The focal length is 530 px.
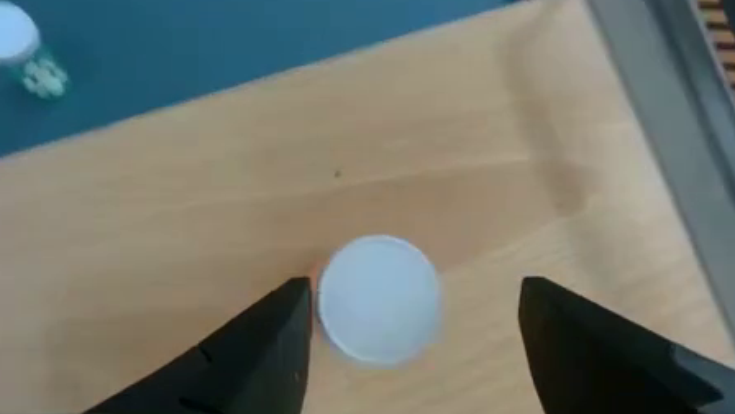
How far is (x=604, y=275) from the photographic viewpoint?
7.66 inches

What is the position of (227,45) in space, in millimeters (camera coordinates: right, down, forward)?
(-85, -98, 327)

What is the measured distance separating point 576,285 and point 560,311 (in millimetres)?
113

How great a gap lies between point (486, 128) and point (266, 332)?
0.135 m

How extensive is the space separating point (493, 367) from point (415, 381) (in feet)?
0.093

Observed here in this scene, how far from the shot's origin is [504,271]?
0.186 m

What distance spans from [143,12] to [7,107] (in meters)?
0.092

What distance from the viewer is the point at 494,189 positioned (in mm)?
189

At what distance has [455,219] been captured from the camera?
0.603ft

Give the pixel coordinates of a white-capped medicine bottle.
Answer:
(381, 299)

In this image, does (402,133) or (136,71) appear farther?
(136,71)

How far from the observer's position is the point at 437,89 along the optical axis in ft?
0.619

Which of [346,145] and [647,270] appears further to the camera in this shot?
[647,270]

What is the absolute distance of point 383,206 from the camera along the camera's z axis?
0.178 meters

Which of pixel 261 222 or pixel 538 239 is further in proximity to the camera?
pixel 538 239

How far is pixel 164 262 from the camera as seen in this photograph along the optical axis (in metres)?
0.160

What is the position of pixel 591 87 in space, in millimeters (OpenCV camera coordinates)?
(86, -46, 203)

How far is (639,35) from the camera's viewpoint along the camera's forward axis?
0.193 meters
